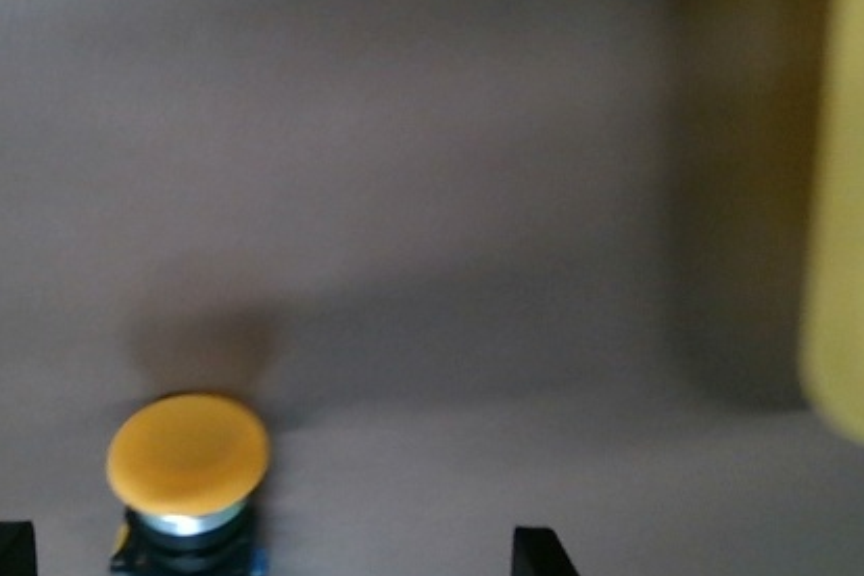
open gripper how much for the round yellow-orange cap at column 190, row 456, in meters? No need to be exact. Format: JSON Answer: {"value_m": 0.04}
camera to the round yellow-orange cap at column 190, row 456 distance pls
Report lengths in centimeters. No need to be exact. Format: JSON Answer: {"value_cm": 20}
